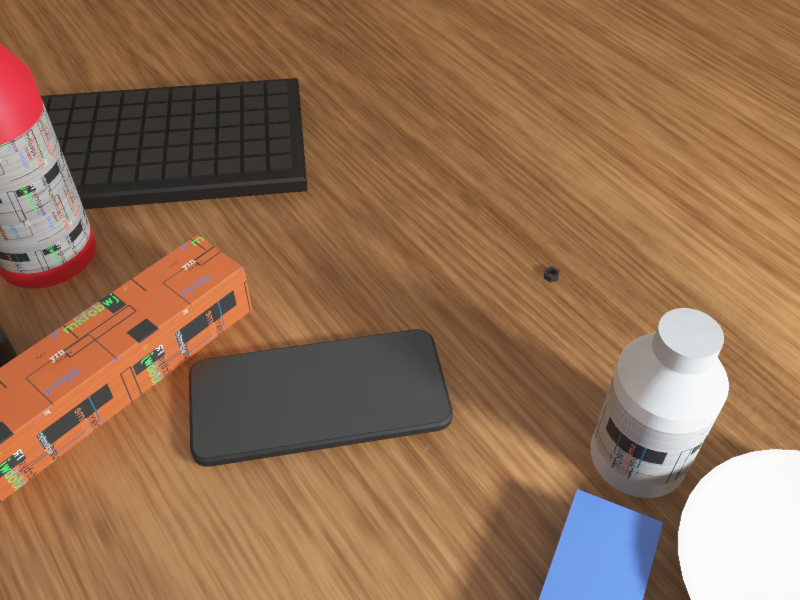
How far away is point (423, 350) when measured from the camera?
0.51m

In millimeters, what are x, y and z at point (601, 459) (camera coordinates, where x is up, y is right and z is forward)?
(-88, 111, 456)

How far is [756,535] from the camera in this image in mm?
436

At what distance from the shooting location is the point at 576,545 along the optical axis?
16.18 inches

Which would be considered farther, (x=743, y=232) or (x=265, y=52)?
(x=265, y=52)

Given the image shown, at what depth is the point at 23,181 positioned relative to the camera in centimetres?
49.2

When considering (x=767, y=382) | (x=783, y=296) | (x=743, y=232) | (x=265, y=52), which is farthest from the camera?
(x=265, y=52)

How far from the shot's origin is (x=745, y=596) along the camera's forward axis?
0.41 meters

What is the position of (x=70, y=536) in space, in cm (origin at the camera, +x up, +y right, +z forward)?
(-12.5, -17.4, 43.9)

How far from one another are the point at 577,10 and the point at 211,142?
38.3 centimetres

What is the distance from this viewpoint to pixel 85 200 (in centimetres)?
59.6

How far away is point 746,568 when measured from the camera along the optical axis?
0.42 meters

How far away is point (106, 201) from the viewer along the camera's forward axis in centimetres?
59.9

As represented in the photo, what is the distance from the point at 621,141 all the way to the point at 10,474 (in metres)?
0.49

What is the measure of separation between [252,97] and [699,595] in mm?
483

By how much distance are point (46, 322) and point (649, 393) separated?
0.37m

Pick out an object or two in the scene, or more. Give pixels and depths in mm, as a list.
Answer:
- phone (316, 397): 487 mm

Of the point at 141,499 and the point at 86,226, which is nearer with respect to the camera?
the point at 141,499
